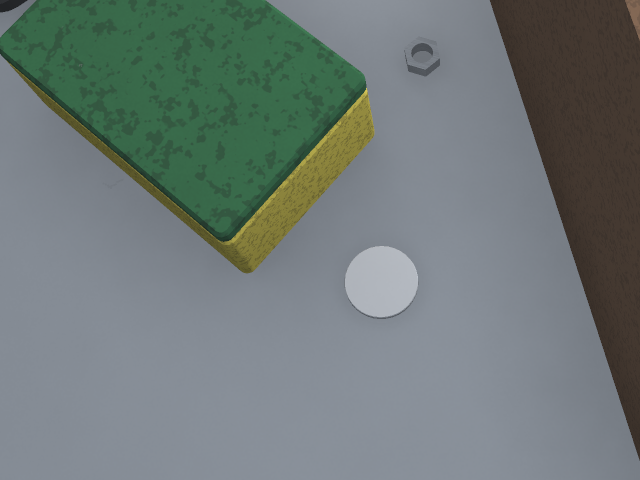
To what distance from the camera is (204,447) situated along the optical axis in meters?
0.293

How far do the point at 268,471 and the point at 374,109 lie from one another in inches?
4.31

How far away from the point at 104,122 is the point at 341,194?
7.2 centimetres

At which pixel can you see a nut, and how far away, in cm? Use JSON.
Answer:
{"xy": [418, 47], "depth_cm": 31.7}

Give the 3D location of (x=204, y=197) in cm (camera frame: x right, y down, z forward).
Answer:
(-3.0, -1.1, 27.2)

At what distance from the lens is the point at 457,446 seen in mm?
285

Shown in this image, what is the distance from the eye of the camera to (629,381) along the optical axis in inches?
10.45

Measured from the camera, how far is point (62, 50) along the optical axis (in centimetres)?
28.8

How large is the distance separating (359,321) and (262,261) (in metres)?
0.033

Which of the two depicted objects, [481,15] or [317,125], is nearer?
[317,125]

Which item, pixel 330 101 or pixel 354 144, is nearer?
pixel 330 101

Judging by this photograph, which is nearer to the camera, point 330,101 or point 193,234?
point 330,101

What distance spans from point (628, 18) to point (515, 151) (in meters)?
0.121

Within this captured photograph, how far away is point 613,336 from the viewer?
0.887ft

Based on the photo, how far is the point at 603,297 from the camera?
0.270m

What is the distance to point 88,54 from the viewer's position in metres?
0.287

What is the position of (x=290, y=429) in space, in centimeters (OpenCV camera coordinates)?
(-0.8, 5.2, 29.2)

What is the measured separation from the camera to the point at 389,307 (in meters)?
0.296
